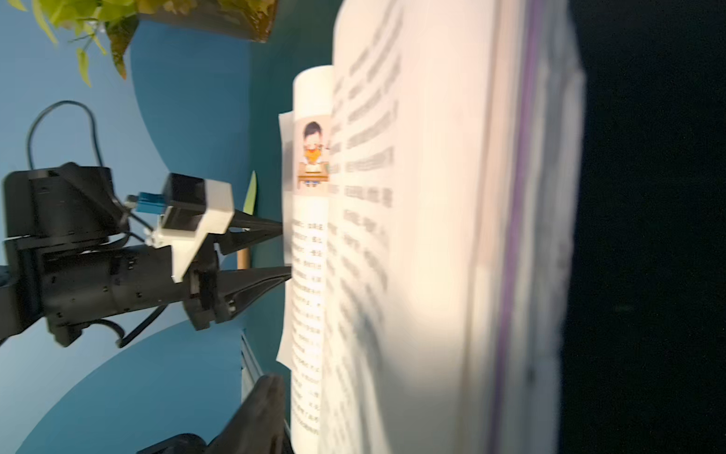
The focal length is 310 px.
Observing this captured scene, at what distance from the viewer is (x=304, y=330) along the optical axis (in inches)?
8.74

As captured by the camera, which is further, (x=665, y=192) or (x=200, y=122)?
(x=200, y=122)

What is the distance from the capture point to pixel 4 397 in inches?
18.89

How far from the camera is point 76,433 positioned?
53.1cm

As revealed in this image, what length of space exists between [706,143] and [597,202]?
24mm

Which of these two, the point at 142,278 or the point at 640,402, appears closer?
the point at 640,402

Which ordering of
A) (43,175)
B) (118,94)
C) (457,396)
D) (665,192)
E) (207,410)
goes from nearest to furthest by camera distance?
1. (665,192)
2. (457,396)
3. (43,175)
4. (118,94)
5. (207,410)

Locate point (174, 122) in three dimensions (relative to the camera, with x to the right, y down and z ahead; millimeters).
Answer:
(-344, -177, 547)

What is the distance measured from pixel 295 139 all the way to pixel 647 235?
0.18 meters

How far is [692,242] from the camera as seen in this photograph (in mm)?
81

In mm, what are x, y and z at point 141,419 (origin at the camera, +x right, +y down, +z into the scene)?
(-428, 346, 578)

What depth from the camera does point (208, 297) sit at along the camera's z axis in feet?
0.91

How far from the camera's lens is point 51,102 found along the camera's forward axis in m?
0.46

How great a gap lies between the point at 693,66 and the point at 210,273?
306mm

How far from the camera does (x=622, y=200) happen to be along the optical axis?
9.1 centimetres

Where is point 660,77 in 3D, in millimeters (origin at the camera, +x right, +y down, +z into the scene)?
(76, -35, 85)

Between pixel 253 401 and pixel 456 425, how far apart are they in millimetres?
50

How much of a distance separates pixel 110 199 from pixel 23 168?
373 millimetres

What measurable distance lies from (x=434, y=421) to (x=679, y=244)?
7.3 cm

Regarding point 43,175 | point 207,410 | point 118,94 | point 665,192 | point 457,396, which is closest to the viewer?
point 665,192

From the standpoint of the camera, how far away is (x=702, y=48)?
0.258 feet

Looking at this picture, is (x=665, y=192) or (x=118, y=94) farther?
(x=118, y=94)

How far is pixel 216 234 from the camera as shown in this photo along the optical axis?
0.28m
